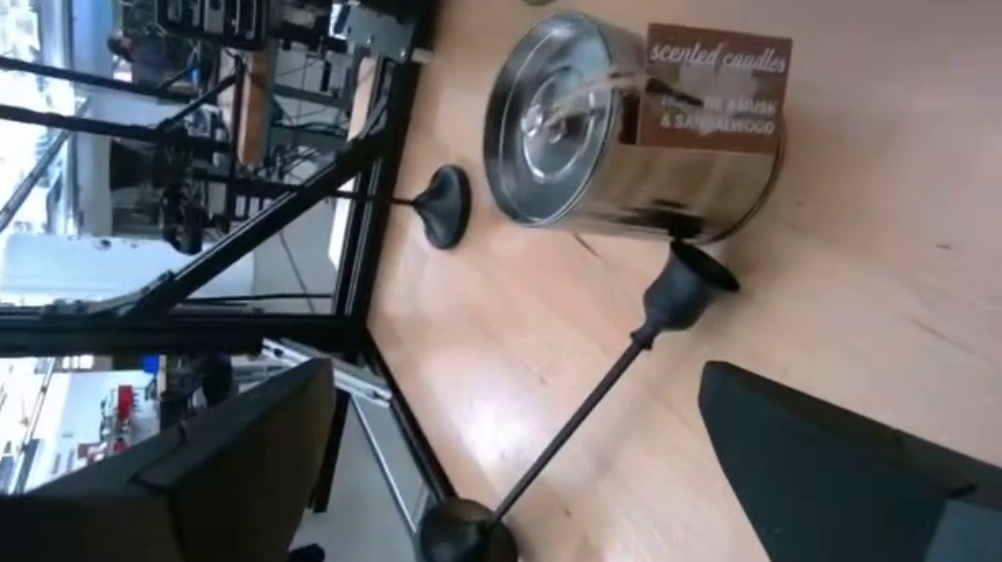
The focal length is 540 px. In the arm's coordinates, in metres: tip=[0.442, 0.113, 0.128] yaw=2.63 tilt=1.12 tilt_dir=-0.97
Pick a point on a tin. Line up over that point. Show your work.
Tin: pixel (624, 138)
Where the gripper would land: (875, 359)
Gap right in the image ≈ -0.028 m
Gap up in the image ≈ 0.068 m
Image right, in the arm's axes = (cos(yaw), sin(yaw)) = (cos(2.63), sin(2.63)) = (-0.872, 0.490)
Image up, in the arm's axes = (-sin(yaw), cos(yaw)) = (-0.490, -0.872)
Move = gap right × image right + gap up × image up = -0.028 × (-0.872, 0.490) + 0.068 × (-0.490, -0.872) = (-0.009, -0.073) m
Goal = tip + move = (0.442, 0.113) + (-0.009, -0.073) = (0.433, 0.040) m
Distance to move = √((-0.009)² + (-0.073)²) = 0.074 m
Lined up before moving (within 0.02 m)? 0.074 ≥ 0.02, so no
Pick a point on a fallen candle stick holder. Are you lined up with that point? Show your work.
Fallen candle stick holder: pixel (583, 418)
Where the gripper would land: (875, 359)
Gap right in the image ≈ -0.119 m
Gap up in the image ≈ -0.036 m
Image right, in the arm's axes = (cos(yaw), sin(yaw)) = (cos(2.63), sin(2.63)) = (-0.872, 0.490)
Image up, in the arm's axes = (-sin(yaw), cos(yaw)) = (-0.490, -0.872)
Move = gap right × image right + gap up × image up = -0.119 × (-0.872, 0.490) + (-0.036) × (-0.490, -0.872) = (0.121, -0.027) m
Goal = tip + move = (0.442, 0.113) + (0.121, -0.027) = (0.563, 0.086) m
Distance to move = √(0.121² + (-0.027)²) = 0.124 m
Lined up (within 0.02 m)? 0.124 ≥ 0.02, so no
